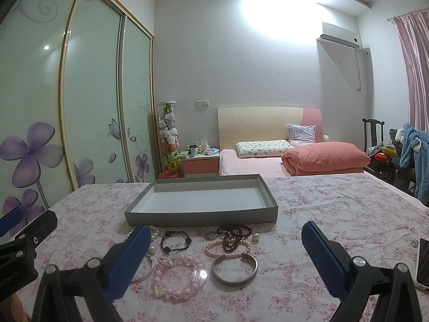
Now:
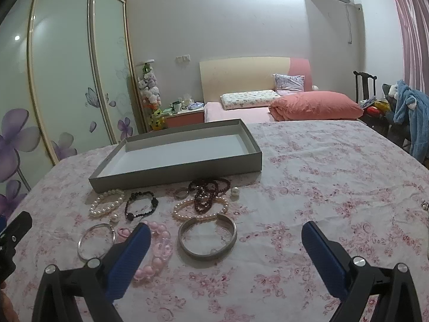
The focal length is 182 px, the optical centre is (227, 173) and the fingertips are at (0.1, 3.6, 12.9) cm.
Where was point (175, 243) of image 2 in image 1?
[209, 273]
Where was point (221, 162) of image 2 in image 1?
[243, 213]
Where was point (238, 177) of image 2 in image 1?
[257, 226]
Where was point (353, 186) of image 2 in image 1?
[350, 233]
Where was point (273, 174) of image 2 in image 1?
[285, 224]
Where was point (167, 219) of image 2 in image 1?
[200, 254]
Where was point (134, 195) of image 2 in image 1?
[168, 233]
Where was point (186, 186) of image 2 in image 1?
[214, 230]
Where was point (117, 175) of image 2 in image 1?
[152, 214]
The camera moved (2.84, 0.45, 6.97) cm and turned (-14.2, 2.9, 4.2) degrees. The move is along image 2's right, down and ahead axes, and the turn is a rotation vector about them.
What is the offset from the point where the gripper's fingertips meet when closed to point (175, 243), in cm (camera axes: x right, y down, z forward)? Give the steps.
Match in image 1: (209, 273)
Lens distortion: too large to triangulate
Estimated depth ≈ 19.4 cm
Right of the camera ≈ -5.9 cm
Down from the camera ≈ 8.1 cm
From the fingertips = (right, down, depth) - fingertips = (-5.9, 8.1, 19.4) - (0.1, 3.6, 12.9) = (-6.0, 4.5, 6.5) cm
Between the fingers? no
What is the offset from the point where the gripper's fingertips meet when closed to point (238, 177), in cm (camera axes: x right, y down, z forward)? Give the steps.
Match in image 1: (257, 226)
Lens distortion: too large to triangulate
Estimated depth ≈ 29.6 cm
Right of the camera = (x - centre x) · depth / focal length = (238 - 227) · 29.6 / 182 = 1.8 cm
Down from the camera = (y - centre y) · depth / focal length = (177 - 173) · 29.6 / 182 = 0.7 cm
From the fingertips = (right, down, depth) - fingertips = (1.8, 0.7, 29.6) - (0.1, 3.6, 12.9) = (1.7, -2.9, 16.7) cm
Between the fingers? no
